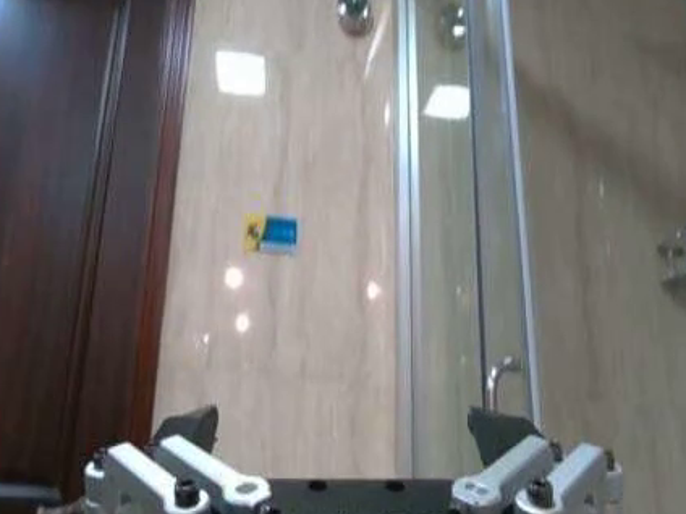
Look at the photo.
Q: Who is nearer to the camera, the point at (215, 293) or the point at (639, 188)?
A: The point at (215, 293)
Q: Depth reading at the point at (452, 340)?
A: 3.2 ft
Q: What's farther from the viewpoint: the point at (107, 235) or the point at (594, 485)?
A: The point at (107, 235)
Q: In this picture, how far from the camera is the point at (560, 196)?
A: 4.3 ft
Q: Give me the range from the camera to the point at (565, 183).
A: 4.3 ft
